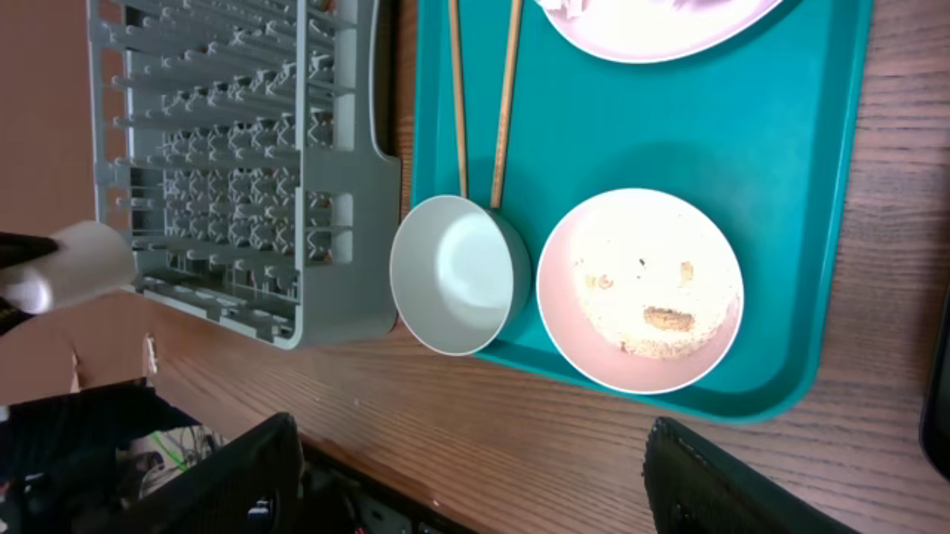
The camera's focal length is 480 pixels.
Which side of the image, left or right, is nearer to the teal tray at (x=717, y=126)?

right

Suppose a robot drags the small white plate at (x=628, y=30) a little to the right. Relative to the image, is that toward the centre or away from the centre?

away from the centre

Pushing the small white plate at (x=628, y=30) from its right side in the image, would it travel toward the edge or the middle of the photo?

the middle

